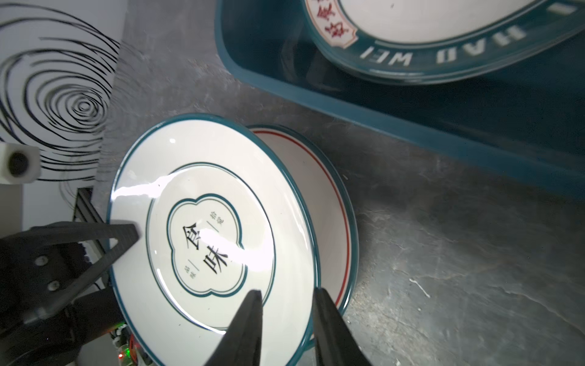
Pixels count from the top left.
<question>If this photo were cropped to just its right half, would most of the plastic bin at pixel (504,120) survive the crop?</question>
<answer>yes</answer>
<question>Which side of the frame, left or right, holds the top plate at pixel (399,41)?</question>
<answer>right</answer>
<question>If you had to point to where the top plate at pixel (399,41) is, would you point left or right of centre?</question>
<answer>right</answer>
